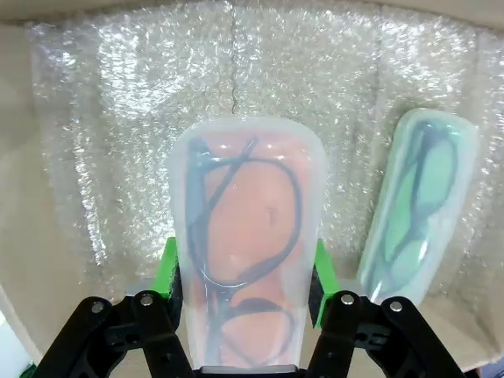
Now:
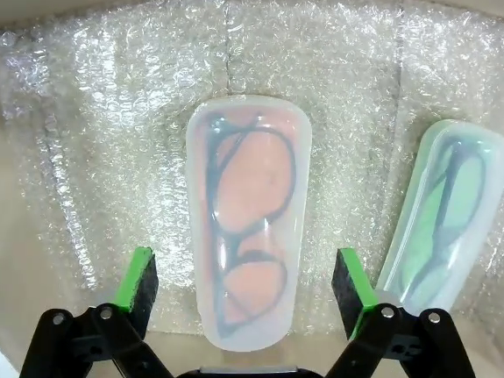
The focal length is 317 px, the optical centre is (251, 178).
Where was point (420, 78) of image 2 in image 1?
[395, 73]
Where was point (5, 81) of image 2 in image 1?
[37, 66]
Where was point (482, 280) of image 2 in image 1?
[461, 259]
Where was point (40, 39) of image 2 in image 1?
[69, 32]
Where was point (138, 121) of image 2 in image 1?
[154, 106]
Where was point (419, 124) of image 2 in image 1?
[395, 112]
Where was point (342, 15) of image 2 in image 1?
[328, 20]
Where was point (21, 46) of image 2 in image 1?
[52, 37]
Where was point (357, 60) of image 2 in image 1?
[340, 57]
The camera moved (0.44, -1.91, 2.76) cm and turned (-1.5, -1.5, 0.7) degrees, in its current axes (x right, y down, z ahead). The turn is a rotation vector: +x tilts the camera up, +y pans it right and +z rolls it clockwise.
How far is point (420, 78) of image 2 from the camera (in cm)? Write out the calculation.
Same point in image 1: (395, 73)
Lens distortion: too large to triangulate
Depth ≈ 15.5 cm
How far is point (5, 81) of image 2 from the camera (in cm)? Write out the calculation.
Same point in image 1: (37, 66)
Lens distortion: too large to triangulate
Depth ≈ 13.3 cm
